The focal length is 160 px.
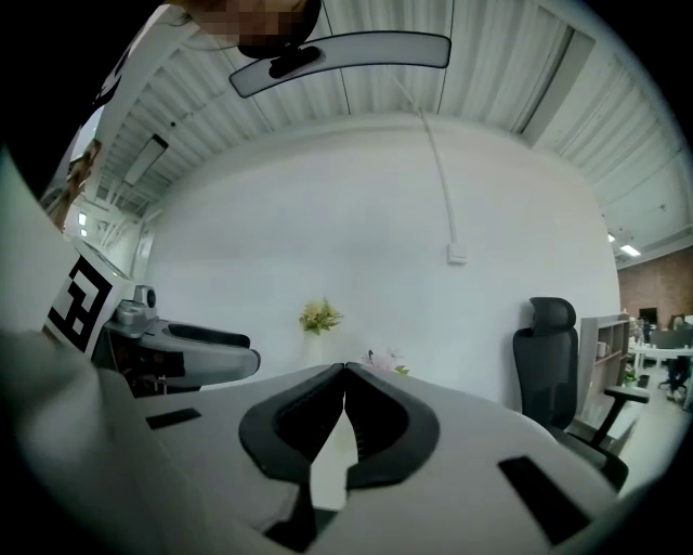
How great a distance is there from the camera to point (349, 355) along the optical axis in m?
0.66

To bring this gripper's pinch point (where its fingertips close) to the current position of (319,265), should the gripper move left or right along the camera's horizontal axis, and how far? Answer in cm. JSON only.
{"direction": "left", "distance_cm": 12.3}

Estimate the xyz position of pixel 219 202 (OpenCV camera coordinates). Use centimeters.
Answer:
(-101.5, -60.5, 102.8)

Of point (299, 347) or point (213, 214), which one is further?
point (213, 214)

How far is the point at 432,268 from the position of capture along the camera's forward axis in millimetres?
669

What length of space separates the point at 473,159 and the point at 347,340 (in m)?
1.29

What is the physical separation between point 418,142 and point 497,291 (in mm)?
987

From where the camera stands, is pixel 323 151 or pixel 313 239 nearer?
pixel 313 239

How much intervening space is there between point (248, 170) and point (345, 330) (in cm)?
136.8

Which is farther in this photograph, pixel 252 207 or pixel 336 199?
pixel 252 207

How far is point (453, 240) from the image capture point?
67.4cm

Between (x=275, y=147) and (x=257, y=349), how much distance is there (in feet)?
4.73

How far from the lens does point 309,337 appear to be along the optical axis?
0.53 metres

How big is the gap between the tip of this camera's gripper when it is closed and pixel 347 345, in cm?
61.1

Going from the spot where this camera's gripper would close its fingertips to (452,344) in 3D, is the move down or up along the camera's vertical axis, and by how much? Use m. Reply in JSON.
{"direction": "down", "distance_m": 0.225}

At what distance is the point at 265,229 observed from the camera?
0.87 metres

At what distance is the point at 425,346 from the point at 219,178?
1.96m

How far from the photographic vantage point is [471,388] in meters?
0.53

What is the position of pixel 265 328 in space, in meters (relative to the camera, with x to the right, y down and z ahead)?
(-0.411, 0.256, 0.755)

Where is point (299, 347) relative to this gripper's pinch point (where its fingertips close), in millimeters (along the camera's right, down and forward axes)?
(-214, 266, 598)

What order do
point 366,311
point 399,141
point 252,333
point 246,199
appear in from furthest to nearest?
point 246,199 → point 399,141 → point 252,333 → point 366,311

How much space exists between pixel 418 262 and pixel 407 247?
8.4 cm

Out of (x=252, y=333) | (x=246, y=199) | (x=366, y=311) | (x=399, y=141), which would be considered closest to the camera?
(x=366, y=311)

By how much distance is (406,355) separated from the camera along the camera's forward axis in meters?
0.62

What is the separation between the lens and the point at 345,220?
78.5cm

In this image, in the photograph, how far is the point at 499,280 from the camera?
60.0cm

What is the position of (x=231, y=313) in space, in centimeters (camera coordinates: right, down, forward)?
(-66.7, 20.4, 81.2)
